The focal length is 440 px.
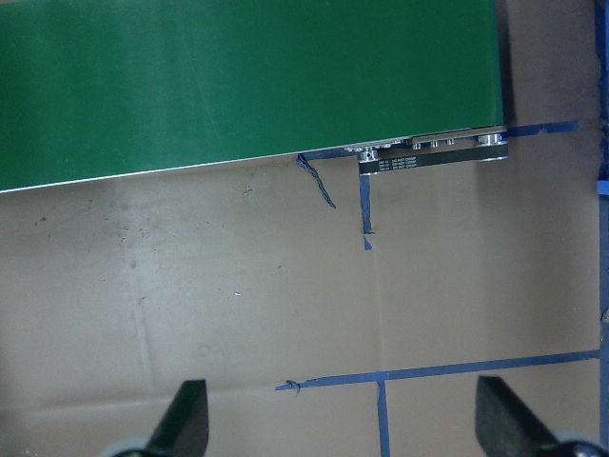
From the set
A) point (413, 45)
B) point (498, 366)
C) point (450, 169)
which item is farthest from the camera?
point (498, 366)

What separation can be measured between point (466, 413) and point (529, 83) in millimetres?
346

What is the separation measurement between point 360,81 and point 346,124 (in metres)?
0.036

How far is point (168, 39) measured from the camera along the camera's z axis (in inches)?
13.93

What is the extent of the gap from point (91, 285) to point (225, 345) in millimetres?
152

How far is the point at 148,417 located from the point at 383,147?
378mm

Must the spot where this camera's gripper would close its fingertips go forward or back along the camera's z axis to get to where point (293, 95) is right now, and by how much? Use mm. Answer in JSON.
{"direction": "forward", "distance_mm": 200}

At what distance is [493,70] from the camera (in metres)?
0.355

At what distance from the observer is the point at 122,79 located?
358 mm

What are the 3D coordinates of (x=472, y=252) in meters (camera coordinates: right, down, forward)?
(0.165, 0.028, 0.448)

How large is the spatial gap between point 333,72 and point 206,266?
0.748 feet

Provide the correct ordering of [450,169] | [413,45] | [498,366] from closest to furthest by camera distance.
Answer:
[413,45] < [450,169] < [498,366]

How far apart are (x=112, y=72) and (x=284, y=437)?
39.8 centimetres

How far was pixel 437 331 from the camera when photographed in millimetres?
460

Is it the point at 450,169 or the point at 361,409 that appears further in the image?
the point at 361,409

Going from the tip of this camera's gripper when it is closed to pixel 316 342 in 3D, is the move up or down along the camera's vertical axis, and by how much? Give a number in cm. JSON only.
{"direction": "down", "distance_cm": 6.3}

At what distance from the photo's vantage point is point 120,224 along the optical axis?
446 millimetres

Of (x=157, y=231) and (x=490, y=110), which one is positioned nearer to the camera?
(x=490, y=110)

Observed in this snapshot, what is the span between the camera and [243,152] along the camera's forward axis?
0.364 m

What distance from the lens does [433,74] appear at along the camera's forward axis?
356mm

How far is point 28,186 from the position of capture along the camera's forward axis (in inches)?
14.50

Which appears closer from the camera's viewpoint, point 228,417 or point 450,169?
point 450,169

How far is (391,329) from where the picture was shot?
0.460 meters

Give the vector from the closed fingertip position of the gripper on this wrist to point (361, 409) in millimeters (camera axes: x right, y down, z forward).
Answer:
(44, 138, 313)

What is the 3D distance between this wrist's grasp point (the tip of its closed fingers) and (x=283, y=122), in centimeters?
25.1

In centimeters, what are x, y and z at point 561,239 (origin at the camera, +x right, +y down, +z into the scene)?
(25.5, 1.4, 44.5)

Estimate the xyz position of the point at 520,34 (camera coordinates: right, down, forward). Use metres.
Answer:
(0.199, -0.181, 0.416)
